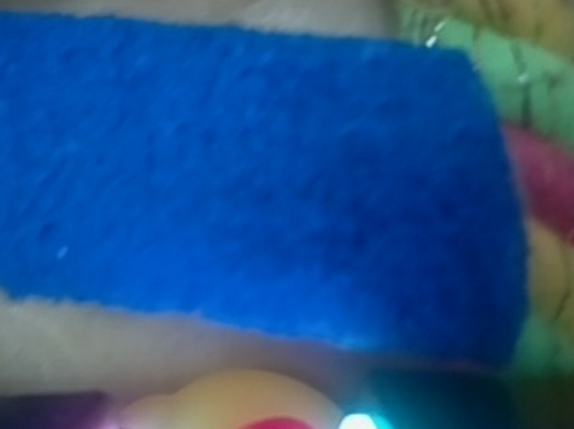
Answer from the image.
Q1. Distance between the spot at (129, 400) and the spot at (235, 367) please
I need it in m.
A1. 0.015 meters

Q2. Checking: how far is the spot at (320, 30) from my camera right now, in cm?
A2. 7.8 centimeters

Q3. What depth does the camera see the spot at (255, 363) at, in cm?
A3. 7.7 centimeters

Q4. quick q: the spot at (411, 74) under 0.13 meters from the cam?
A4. yes

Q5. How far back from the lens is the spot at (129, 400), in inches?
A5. 3.0 inches

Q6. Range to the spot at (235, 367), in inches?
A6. 3.0 inches

